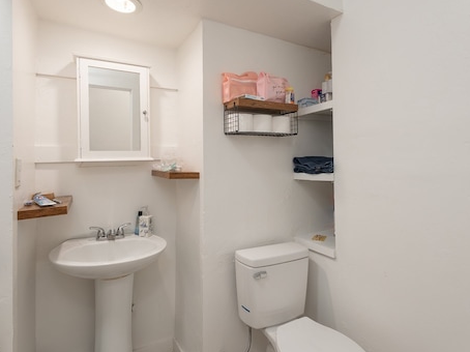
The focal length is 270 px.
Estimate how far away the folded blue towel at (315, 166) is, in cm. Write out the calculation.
Endpoints: (293, 165), (333, 165)
Real span ~ 25.2 cm
Span in pixels = 333 - 293 = 40 px
Distance = focal length * real span / span in pixels = 270 * 25.2 / 40 = 170.1 cm
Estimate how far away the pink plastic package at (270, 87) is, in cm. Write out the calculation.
Endpoints: (256, 82), (286, 90)
Real span ~ 17.6 cm
Span in pixels = sqrt((286 - 256)**2 + (90 - 82)**2) = 31 px
Distance = focal length * real span / span in pixels = 270 * 17.6 / 31 = 153.3 cm
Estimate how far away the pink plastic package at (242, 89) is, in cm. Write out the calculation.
Endpoints: (221, 87), (257, 87)
Real span ~ 19.7 cm
Span in pixels = 257 - 221 = 36 px
Distance = focal length * real span / span in pixels = 270 * 19.7 / 36 = 147.8 cm
